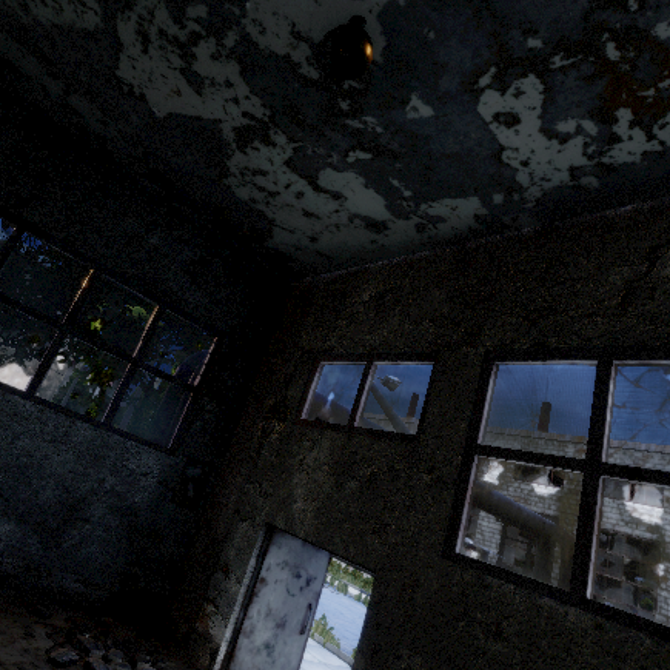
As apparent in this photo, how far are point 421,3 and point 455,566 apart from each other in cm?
556

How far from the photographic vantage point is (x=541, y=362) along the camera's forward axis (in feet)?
19.6

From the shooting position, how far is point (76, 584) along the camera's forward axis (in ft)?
25.0

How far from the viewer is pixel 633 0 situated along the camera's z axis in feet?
13.0

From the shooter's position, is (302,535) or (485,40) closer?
(485,40)

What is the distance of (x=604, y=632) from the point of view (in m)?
4.45

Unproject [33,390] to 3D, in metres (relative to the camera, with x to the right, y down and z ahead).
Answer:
(-4.74, 0.86, 7.30)

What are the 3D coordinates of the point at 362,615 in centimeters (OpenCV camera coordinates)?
(88, 1035, 1930)

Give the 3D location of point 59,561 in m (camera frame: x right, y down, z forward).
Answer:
(-4.31, 3.49, 7.47)

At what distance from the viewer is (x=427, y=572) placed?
18.7ft

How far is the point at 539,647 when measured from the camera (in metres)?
4.70

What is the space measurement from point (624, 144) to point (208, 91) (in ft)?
15.8

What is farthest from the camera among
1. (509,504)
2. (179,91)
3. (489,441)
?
(489,441)

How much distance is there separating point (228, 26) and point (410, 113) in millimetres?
2234

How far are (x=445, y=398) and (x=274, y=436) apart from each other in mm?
3406

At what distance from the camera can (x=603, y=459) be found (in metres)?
5.09

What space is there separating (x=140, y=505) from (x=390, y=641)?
15.7ft

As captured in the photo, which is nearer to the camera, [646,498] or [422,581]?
[422,581]

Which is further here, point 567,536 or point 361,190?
point 567,536

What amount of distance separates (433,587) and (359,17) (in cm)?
588

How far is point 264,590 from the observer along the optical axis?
7.75m

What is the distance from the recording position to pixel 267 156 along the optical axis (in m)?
7.00

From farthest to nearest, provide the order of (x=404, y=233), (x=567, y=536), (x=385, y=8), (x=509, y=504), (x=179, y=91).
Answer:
(x=567, y=536), (x=509, y=504), (x=404, y=233), (x=179, y=91), (x=385, y=8)
